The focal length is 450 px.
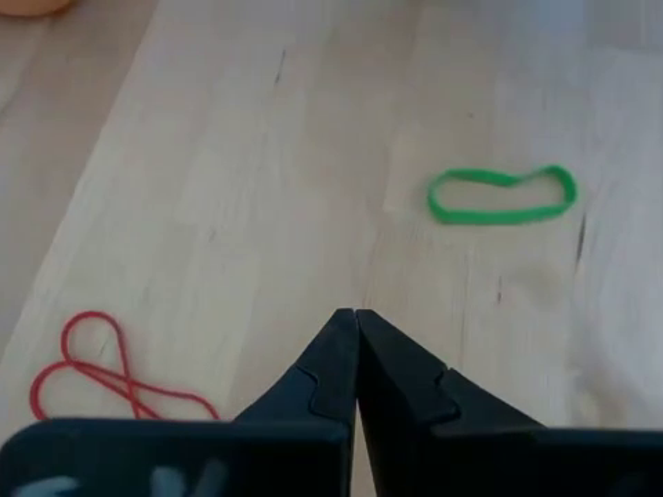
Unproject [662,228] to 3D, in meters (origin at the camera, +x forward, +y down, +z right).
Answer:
(0.231, -0.010, 0.163)

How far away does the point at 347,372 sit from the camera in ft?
0.239

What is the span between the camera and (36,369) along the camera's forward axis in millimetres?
169

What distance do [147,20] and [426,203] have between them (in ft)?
0.572

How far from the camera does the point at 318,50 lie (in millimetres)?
238

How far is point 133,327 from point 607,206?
0.757ft

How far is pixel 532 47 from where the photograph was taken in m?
0.258

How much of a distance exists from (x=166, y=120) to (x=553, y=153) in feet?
0.641

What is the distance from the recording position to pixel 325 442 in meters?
0.034

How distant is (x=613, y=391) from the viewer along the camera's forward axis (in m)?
0.200

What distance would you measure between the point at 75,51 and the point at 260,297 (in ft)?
0.522

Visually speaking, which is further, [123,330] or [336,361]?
[123,330]

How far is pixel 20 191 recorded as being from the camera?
19.1cm

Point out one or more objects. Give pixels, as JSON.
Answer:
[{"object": "green band", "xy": [500, 196]}, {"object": "red band", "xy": [102, 376]}]

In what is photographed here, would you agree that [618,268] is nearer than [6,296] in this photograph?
No

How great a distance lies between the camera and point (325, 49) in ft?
0.783

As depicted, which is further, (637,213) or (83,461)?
(637,213)

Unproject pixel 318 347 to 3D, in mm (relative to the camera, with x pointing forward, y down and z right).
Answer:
(83, 18, -3)
